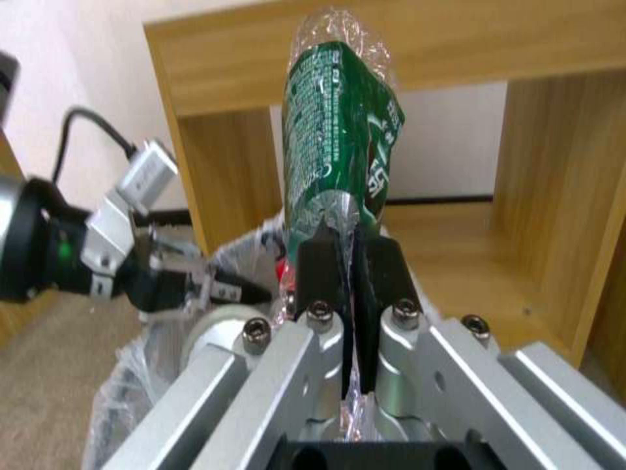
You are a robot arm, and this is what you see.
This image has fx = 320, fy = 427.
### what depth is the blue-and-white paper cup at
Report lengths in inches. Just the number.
not in frame

